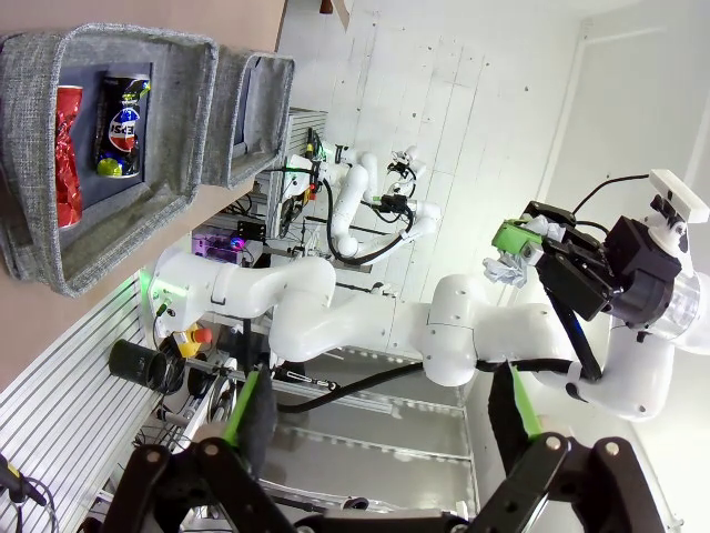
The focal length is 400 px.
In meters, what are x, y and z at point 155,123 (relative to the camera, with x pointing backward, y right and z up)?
(-0.450, -0.264, 0.192)

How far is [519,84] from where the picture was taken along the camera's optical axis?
9.909 feet

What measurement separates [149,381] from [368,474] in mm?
2763

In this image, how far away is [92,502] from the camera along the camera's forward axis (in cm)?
61.5

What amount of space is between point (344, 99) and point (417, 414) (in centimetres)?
303.1

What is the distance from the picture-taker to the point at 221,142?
21.85 inches

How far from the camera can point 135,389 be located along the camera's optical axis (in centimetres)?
81.3

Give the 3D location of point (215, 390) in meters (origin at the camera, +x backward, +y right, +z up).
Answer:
(-1.104, -0.427, -0.348)

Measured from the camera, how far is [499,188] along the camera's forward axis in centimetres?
343.8

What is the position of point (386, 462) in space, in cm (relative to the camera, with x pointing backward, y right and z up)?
(-317.8, 22.6, -162.3)

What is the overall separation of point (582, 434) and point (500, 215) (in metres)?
2.116

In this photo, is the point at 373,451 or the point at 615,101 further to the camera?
the point at 373,451

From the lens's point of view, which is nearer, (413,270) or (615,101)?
(615,101)

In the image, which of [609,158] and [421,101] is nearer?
[609,158]

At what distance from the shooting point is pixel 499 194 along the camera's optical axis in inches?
136.42

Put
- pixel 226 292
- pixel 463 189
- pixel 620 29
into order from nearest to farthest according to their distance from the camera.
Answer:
pixel 226 292 < pixel 620 29 < pixel 463 189

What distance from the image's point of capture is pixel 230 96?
522mm

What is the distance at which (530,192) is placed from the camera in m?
3.414

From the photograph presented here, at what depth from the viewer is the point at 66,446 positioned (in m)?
0.535

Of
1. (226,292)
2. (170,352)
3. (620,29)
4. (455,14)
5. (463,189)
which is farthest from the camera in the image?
(463,189)

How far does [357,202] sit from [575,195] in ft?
6.159

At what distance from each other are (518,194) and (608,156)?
3.765ft

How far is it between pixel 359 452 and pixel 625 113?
332.7 centimetres
